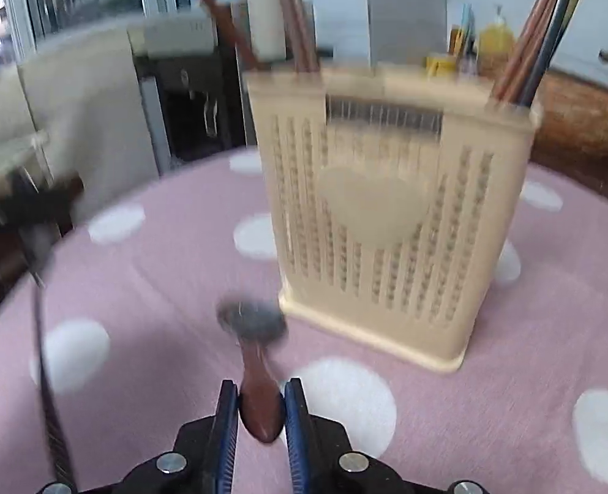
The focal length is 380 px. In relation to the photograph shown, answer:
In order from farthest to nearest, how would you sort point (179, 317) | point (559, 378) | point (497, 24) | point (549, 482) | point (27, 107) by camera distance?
point (497, 24) > point (27, 107) > point (179, 317) > point (559, 378) > point (549, 482)

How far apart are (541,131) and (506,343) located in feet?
1.677

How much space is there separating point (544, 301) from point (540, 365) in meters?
0.069

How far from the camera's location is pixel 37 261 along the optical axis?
5.17 inches

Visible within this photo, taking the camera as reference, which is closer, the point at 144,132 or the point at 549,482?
the point at 549,482

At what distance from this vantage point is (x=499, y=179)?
0.454ft

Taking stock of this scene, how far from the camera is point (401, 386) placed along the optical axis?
202mm

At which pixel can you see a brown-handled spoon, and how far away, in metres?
[256, 414], 0.112 metres

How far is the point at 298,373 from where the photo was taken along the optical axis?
0.698 feet

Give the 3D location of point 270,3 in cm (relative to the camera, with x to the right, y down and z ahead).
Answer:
(-4.7, -46.4, 60.5)

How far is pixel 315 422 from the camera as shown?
3.65 inches

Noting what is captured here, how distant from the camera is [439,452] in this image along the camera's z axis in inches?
6.51

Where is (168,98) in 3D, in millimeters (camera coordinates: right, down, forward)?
(-340, -399, 887)

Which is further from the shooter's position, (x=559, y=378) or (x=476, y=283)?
(x=559, y=378)

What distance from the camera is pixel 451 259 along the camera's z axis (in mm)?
172

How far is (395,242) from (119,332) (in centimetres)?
19.8

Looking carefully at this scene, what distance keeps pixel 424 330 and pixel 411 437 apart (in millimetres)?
60

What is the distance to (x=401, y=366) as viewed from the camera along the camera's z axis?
214 millimetres

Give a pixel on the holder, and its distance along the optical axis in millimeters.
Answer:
[389,219], 178 millimeters
